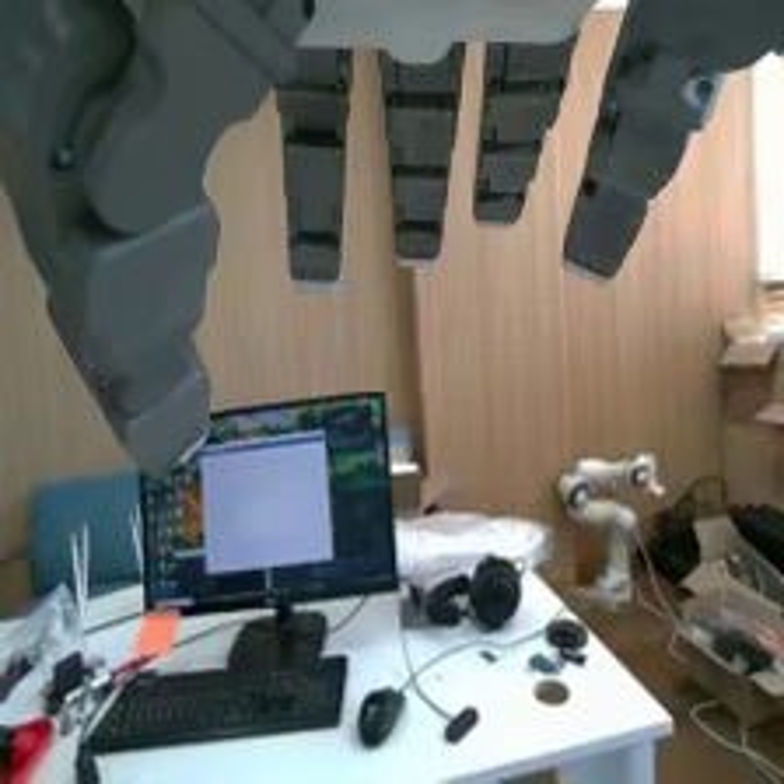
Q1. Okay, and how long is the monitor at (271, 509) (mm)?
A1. 535 millimetres

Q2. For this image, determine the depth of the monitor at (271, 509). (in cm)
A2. 102.4 centimetres

